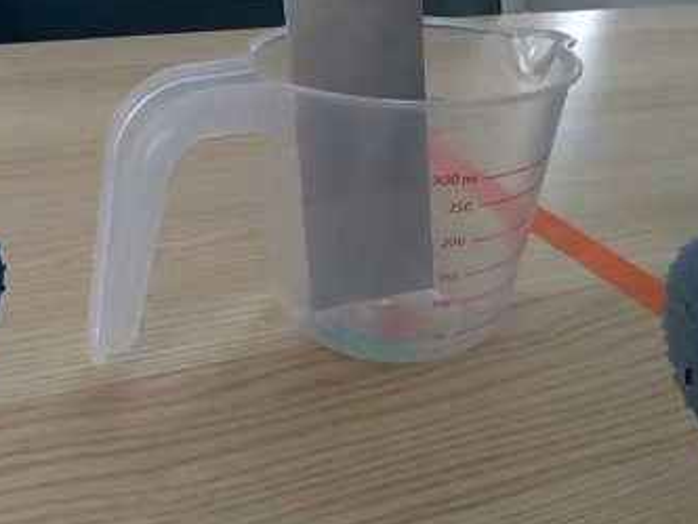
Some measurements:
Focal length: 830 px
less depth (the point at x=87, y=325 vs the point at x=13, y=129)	The point at x=87, y=325
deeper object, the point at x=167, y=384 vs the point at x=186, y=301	The point at x=186, y=301
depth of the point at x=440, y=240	8.8 inches
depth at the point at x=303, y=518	7.7 inches
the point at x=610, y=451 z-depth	9.1 inches
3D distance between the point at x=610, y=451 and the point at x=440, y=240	2.9 inches
